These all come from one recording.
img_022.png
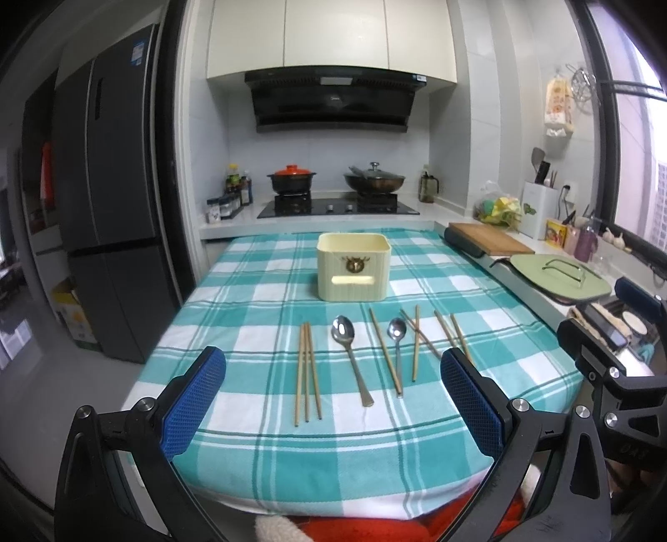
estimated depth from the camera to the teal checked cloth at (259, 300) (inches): 23
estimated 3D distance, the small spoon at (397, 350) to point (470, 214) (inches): 40
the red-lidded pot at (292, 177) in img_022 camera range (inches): 45
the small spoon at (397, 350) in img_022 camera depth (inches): 17
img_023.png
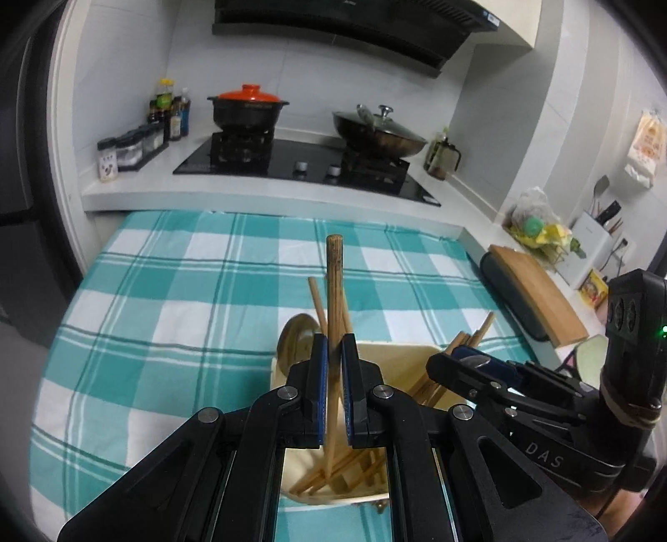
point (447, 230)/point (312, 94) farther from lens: point (312, 94)
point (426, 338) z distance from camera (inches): 15
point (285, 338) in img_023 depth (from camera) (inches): 7
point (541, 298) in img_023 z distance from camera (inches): 17
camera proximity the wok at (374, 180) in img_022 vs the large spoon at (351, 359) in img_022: large spoon
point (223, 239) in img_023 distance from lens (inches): 18
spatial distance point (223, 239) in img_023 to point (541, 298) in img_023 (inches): 27
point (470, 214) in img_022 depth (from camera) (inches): 44
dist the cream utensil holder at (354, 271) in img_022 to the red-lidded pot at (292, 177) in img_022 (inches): 31
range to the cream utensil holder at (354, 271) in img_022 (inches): 21
